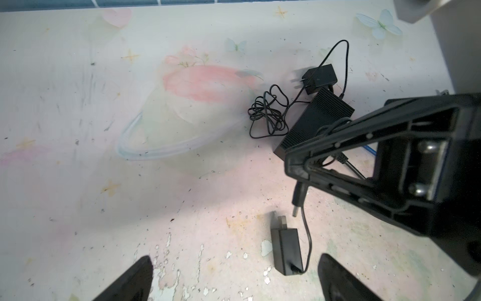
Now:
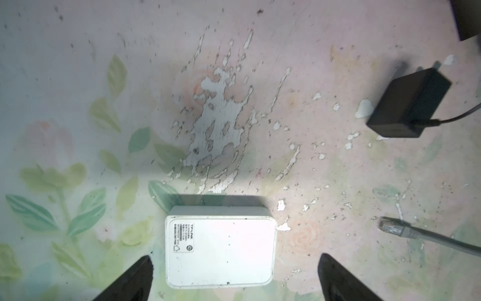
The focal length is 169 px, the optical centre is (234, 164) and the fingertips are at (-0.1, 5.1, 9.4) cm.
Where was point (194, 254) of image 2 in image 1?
out of view
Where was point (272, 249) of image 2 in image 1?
out of view
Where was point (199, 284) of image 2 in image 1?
out of view
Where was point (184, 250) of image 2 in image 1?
out of view
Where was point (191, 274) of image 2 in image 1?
out of view
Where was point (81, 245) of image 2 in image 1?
out of view
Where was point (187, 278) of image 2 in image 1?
out of view
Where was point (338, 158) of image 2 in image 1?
[264, 295]
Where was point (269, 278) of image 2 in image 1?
out of view
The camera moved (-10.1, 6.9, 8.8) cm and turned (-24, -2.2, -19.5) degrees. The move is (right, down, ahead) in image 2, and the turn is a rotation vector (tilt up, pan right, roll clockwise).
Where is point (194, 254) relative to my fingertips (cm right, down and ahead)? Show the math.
Same point in image 1: out of view, so can't triangulate
Depth ≈ 15.8 cm
Right of the camera ≈ -3.7 cm
Down from the camera ≈ 7.8 cm
From the fingertips = (right, down, depth) - fingertips = (-3.7, 7.8, 15.8) - (-0.1, 5.1, 9.4) = (-3.6, 2.7, 6.4) cm
Is that point where the fingertips would close? no
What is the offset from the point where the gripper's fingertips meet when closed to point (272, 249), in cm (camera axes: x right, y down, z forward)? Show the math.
Same point in image 1: out of view, so can't triangulate
Depth ≈ 16.4 cm
Right of the camera ≈ 3.8 cm
Down from the camera ≈ 7.7 cm
From the fingertips = (right, down, depth) - fingertips = (3.8, 7.7, 16.4) - (-0.1, 5.1, 9.4) = (3.9, 2.6, 7.0) cm
Is that point where the fingertips would close? no
